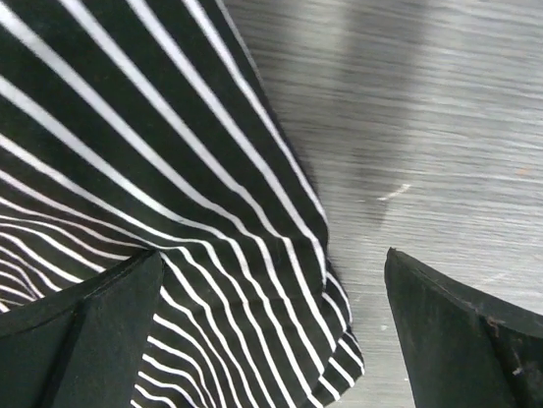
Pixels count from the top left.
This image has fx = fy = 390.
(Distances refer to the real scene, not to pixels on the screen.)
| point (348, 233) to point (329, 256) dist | 1.6 centimetres |
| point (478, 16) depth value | 10.6 centimetres |
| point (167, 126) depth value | 10.1 centimetres |
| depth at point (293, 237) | 13.2 centimetres |
